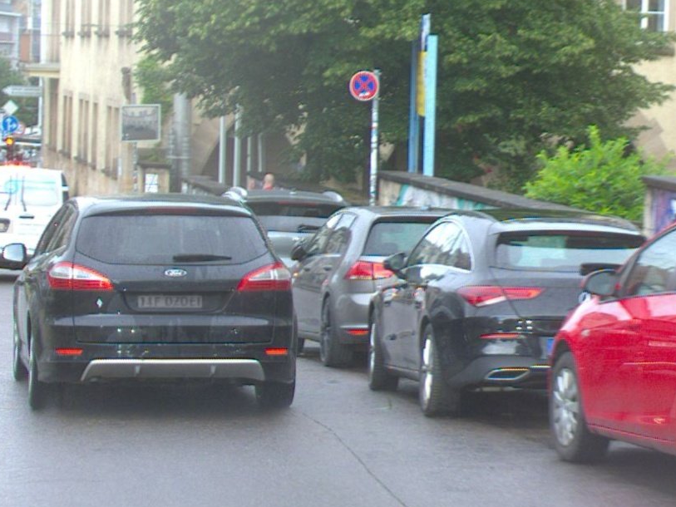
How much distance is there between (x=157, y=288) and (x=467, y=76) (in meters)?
30.0

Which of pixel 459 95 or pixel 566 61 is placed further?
pixel 566 61

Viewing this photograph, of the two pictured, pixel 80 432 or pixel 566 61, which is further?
pixel 566 61

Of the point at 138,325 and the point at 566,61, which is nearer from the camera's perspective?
the point at 138,325

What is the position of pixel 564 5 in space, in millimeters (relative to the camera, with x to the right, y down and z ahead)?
(3787, -4107, 47385)

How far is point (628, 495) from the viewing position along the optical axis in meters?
14.5

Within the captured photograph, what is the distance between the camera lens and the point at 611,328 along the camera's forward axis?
15751mm

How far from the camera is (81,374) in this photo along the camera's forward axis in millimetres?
18331

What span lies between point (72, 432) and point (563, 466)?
3.69 meters

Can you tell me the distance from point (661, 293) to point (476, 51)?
3066 cm

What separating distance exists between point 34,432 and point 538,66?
2875 cm

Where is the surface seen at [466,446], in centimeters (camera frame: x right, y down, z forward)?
(77, 115, 1711)

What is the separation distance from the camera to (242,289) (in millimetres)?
18386

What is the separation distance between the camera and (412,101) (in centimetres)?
4800

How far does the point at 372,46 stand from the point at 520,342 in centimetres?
2744

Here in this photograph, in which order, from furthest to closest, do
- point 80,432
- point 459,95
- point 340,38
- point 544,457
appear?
1. point 340,38
2. point 459,95
3. point 80,432
4. point 544,457

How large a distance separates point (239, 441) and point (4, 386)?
4.19 meters

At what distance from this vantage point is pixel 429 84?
4825 centimetres

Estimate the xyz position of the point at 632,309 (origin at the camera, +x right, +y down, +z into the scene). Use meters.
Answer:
(1.60, 0.30, 15.45)

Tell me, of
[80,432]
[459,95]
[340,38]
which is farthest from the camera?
[340,38]

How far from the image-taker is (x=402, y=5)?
4542cm

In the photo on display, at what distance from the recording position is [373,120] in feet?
156

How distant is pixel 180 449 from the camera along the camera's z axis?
16762mm
